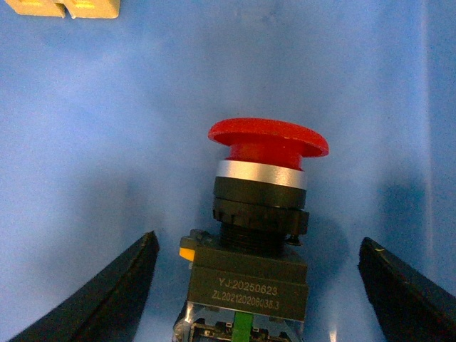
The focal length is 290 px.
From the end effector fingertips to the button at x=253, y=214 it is 2.7 cm.
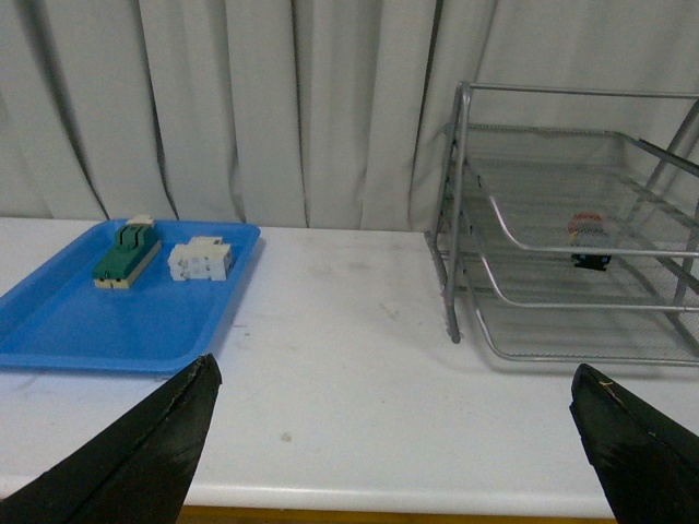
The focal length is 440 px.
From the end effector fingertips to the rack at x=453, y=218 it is 43.8 cm.
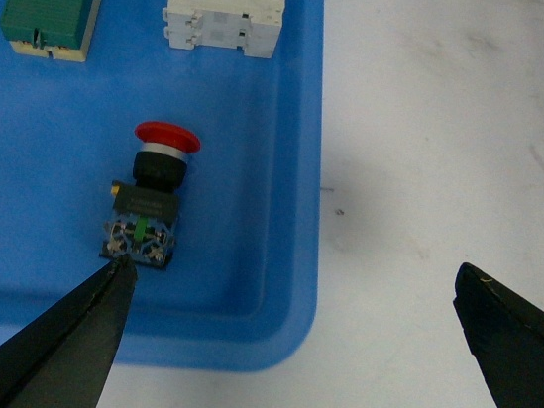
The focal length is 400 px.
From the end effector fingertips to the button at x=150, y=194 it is 11.9 cm.
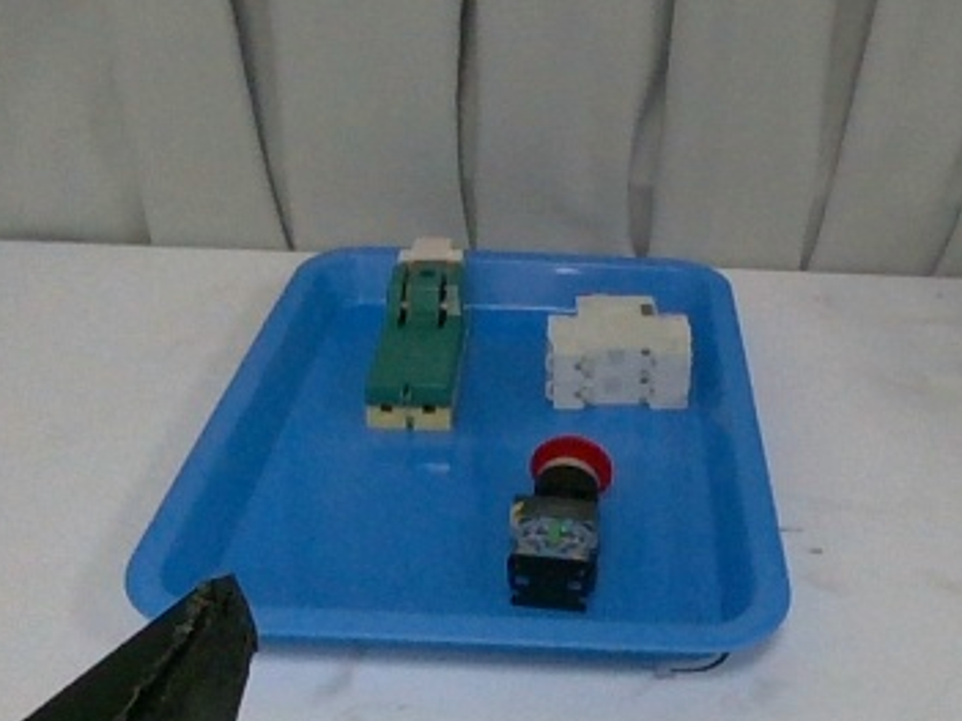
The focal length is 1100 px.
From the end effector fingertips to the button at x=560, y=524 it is 35.9 cm.
